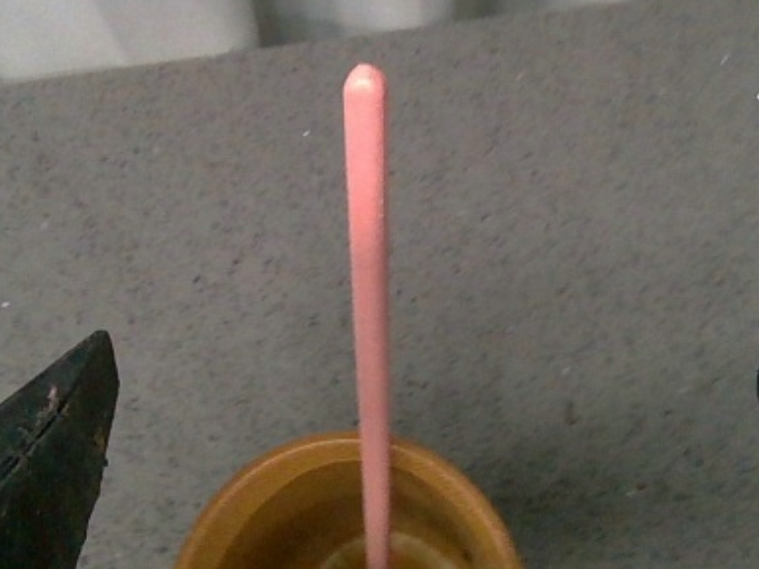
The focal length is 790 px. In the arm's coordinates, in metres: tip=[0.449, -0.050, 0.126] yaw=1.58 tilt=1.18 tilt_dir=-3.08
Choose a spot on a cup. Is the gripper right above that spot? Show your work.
Cup: pixel (272, 560)
Where the gripper would land: (445, 545)
Offset right in the picture ≈ -0.046 m
Offset up in the picture ≈ 0.001 m
Picture right, in the arm's axes = (cos(yaw), sin(yaw)) = (cos(1.58), sin(1.58)) = (-0.009, 1.000)
Picture up, in the arm's axes = (-sin(yaw), cos(yaw)) = (-1.000, -0.009)
Move = offset right × picture right + offset up × picture up = -0.046 × (-0.009, 1.000) + 0.001 × (-1.000, -0.009) = (-0.001, -0.046) m
Goal = tip + move = (0.449, -0.050) + (-0.001, -0.046) = (0.448, -0.096) m
Distance to move = √((-0.001)² + (-0.046)²) = 0.046 m
Lined up (within 0.02 m)? 0.046 ≥ 0.02, so no
